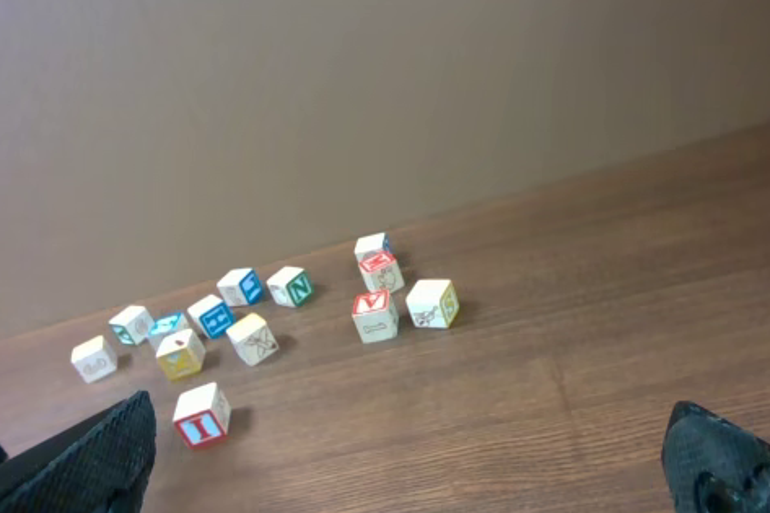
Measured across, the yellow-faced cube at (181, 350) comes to 4 centimetres.
